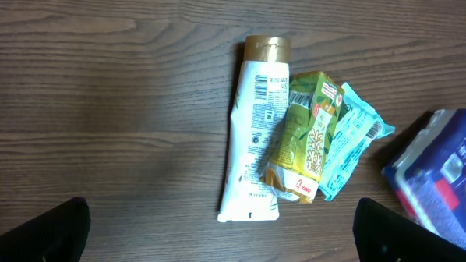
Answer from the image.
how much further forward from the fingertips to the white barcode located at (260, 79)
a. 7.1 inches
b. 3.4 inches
a
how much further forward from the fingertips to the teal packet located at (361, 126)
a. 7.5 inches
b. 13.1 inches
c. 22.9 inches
a
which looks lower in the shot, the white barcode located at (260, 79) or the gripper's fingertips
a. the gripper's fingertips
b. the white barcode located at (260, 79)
a
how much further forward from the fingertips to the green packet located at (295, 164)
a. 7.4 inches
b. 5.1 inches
b
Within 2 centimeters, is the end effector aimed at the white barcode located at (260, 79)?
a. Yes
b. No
b
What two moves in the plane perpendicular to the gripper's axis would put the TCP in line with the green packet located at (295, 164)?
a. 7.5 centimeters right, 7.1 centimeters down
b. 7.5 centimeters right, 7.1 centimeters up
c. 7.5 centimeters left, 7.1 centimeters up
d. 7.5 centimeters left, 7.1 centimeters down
a
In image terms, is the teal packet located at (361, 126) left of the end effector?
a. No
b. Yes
a
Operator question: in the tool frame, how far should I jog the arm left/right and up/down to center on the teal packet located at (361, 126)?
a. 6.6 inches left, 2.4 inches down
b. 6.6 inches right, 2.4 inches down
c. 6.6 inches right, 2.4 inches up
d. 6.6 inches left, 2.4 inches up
b
